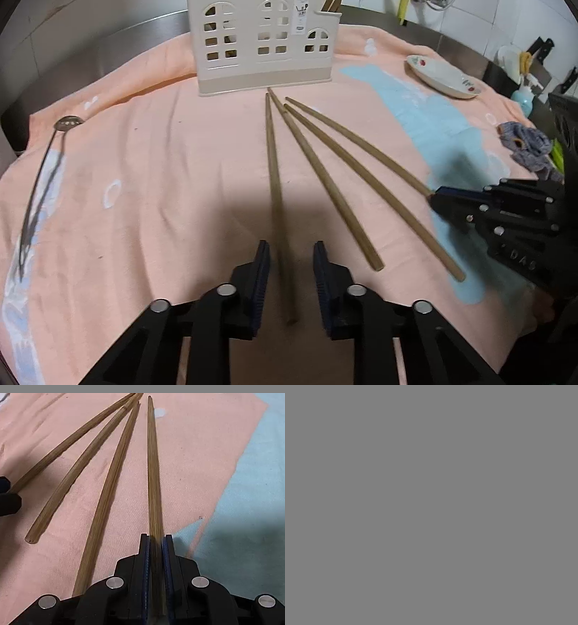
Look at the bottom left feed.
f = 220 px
**In terms of distance from the camera, does pixel (64,422) exceed pixel (138,459)?
(A) No
(B) Yes**
(B)

**Depth of pixel (253,409) from the viewer?
(A) 21.2 cm
(B) 11.8 cm
(C) 3.7 cm
(D) 6.6 cm**
(A)

**How far into the scene is pixel (227,434), counting from the camera?
(A) 13.3 cm
(B) 26.5 cm
(C) 9.4 cm
(D) 18.7 cm**
(D)

**Estimate the distance between the camera and pixel (22,598).
(A) 7.0 cm
(B) 11.7 cm
(C) 4.2 cm
(D) 19.5 cm**
(B)

**How much is the distance from pixel (22,598) to pixel (64,422)?
(A) 19.5 cm
(B) 8.9 cm**
(A)

**what is distance between pixel (253,409) and pixel (156,602)
(A) 11.8 cm
(B) 87.5 cm
(C) 23.0 cm
(D) 44.9 cm**
(C)

**distance from pixel (49,586) to pixel (138,459)?
(A) 12.0 cm
(B) 8.0 cm**
(A)

